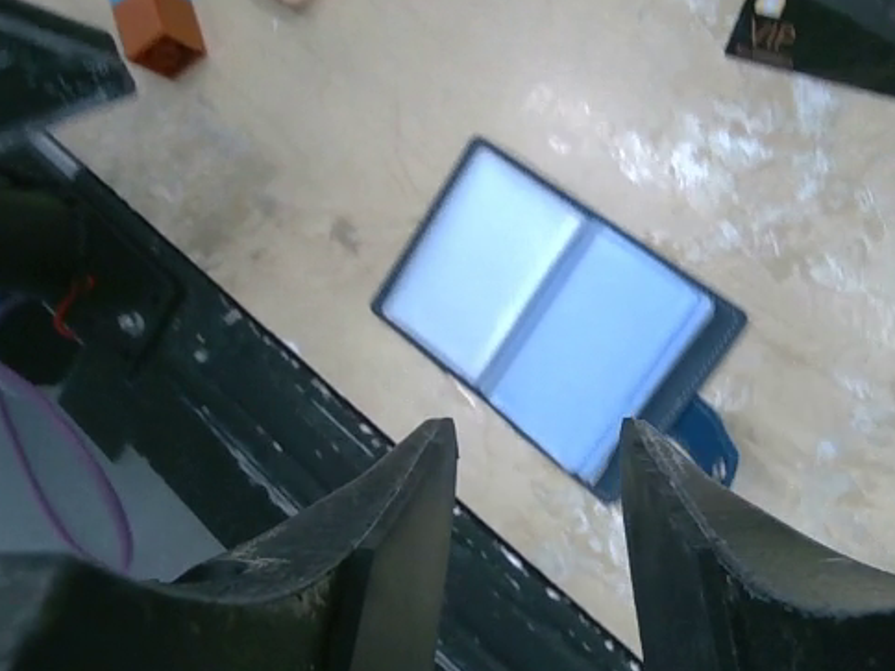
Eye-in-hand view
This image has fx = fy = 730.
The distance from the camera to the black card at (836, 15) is 297 mm.
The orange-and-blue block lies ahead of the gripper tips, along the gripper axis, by 313 mm.
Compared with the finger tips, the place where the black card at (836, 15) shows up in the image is higher.
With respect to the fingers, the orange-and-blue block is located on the left.
